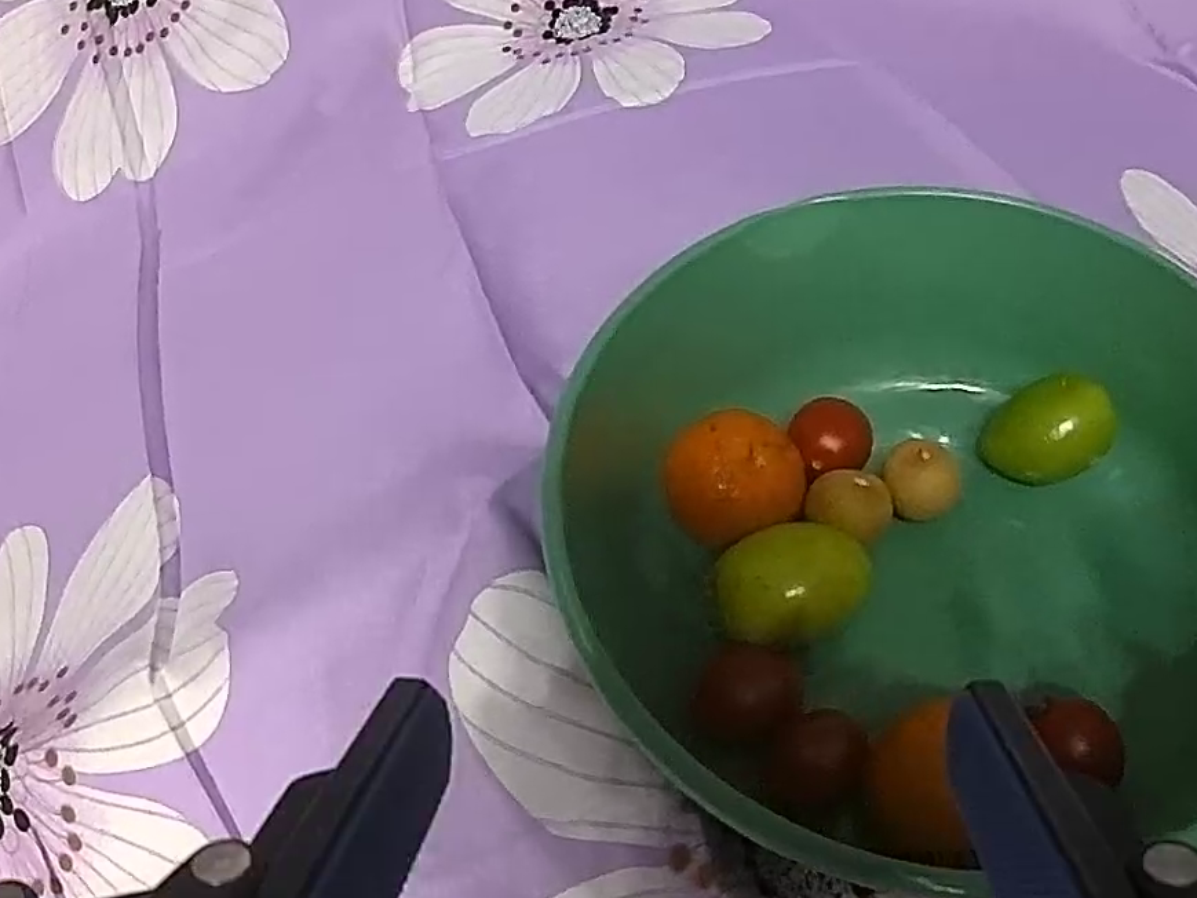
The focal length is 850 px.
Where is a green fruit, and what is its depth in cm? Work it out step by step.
Location: (1047, 429)
Edge pixels: (1024, 383), (1066, 480)
Size in pixels = √((1066 - 1024)² + (480 - 383)²) = 106 px
True size ≈ 3.4 cm
Distance from the camera = focal length · true size / size in pixels = 850 · 3.4 / 106 = 27.3 cm
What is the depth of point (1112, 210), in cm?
37.1
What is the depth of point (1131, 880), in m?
0.068
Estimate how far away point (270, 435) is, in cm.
29.8
